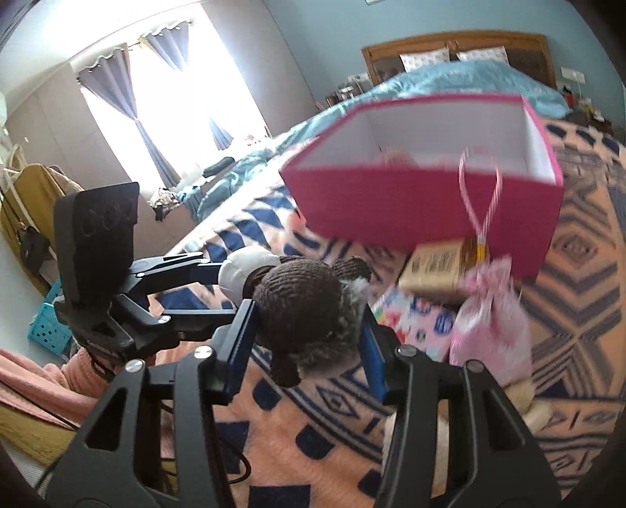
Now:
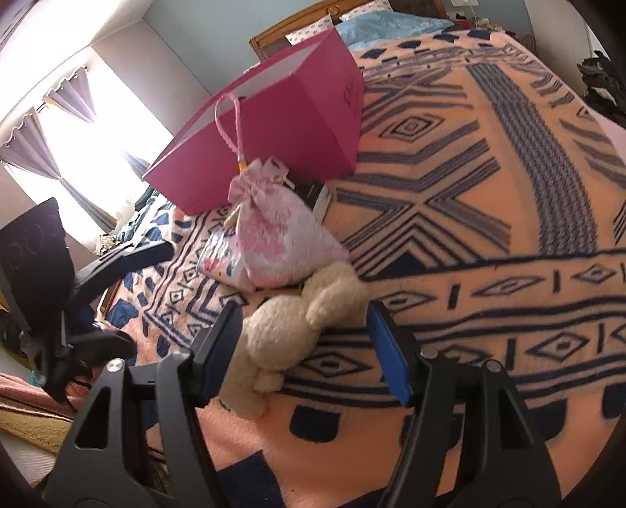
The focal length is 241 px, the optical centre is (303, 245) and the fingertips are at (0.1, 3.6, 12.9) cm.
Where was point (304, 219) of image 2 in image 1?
[527, 338]
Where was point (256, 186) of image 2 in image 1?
[503, 290]
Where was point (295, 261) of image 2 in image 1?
[506, 376]
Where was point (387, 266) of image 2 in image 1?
[548, 388]
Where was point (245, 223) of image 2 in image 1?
[484, 328]
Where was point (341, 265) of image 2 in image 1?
[530, 384]
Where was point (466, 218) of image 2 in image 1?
[598, 360]
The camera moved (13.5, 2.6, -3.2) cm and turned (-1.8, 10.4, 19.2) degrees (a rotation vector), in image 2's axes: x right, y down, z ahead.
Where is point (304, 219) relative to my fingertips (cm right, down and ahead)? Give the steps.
In image 1: (527, 338)
Lens distortion: too large to triangulate
Depth ≈ 15.3 cm
Right of the camera = (x - centre x) × depth / focal length = (304 - 303) × 15.3 / 241 = 0.1 cm
Down from the camera = (y - centre y) × depth / focal length = (219 - 245) × 15.3 / 241 = -1.7 cm
Offset = (right, down, depth) - fingertips = (0.1, -1.7, 15.3) - (0.1, 3.6, 12.9) = (0.0, -5.3, 2.4) cm
Between the fingers? no
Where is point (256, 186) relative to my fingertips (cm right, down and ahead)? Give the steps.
In image 1: (503, 290)
Lens distortion: too large to triangulate
Depth ≈ 16.2 cm
Right of the camera = (x - centre x) × depth / focal length = (256 - 303) × 16.2 / 241 = -3.2 cm
Down from the camera = (y - centre y) × depth / focal length = (186 - 245) × 16.2 / 241 = -4.0 cm
Offset = (right, down, depth) - fingertips = (-3.2, -4.0, 16.2) - (0.1, 3.6, 12.9) = (-3.3, -7.6, 3.3) cm
Between the fingers? no
